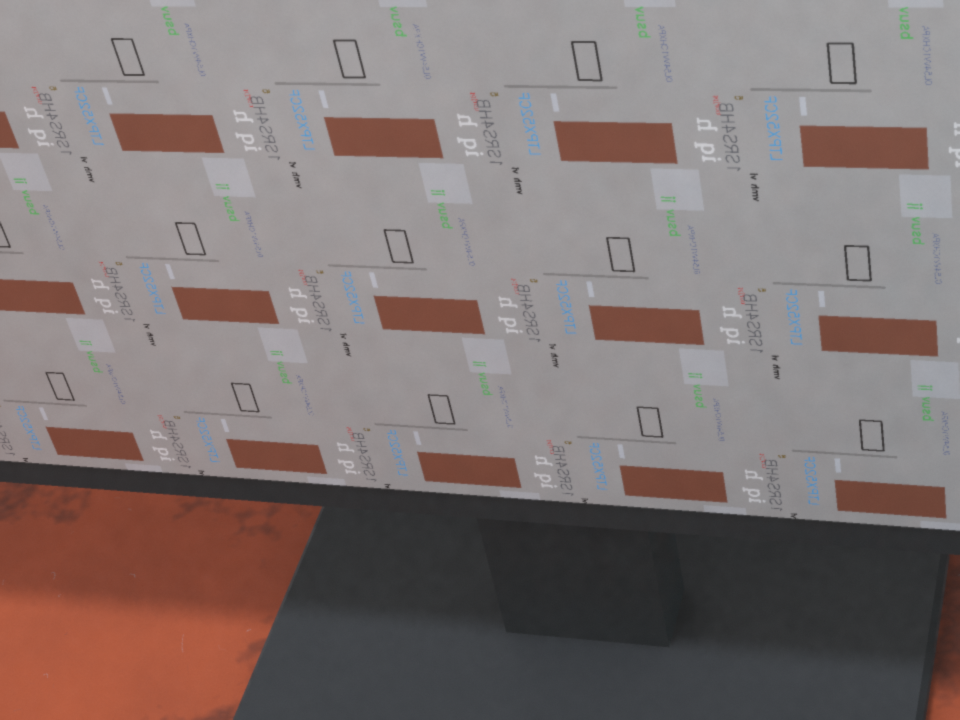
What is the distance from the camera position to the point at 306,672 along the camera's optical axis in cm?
72.3

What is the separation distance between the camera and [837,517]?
62.6cm

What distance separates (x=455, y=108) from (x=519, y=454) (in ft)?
0.41

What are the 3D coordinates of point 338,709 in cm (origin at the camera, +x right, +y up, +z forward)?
(-4.6, -11.3, 70.9)

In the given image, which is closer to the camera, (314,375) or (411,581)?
(314,375)

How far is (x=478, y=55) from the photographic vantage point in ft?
1.78

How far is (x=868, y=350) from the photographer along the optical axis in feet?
1.90

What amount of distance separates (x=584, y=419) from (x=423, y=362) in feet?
0.16

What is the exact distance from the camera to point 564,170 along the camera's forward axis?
562 mm

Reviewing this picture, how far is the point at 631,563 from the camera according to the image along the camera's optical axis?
679mm

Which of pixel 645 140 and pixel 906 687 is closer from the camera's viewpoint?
pixel 645 140

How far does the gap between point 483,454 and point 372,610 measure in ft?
0.37

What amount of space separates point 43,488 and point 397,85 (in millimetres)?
328

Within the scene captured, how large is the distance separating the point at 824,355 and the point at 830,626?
145mm

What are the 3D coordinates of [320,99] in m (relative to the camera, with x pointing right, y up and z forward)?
(-0.041, 0.068, 0.567)

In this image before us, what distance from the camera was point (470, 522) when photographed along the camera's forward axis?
76.0cm

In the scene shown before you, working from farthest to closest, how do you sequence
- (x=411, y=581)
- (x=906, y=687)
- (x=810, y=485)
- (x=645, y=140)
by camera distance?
(x=411, y=581), (x=906, y=687), (x=810, y=485), (x=645, y=140)

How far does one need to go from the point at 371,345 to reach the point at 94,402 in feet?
0.34

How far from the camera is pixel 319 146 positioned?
0.58 m

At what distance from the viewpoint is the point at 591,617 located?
0.70 metres

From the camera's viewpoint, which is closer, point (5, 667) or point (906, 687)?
point (906, 687)

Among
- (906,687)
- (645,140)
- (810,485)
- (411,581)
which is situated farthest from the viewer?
(411,581)

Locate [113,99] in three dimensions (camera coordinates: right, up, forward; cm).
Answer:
(-9.8, 7.0, 58.6)
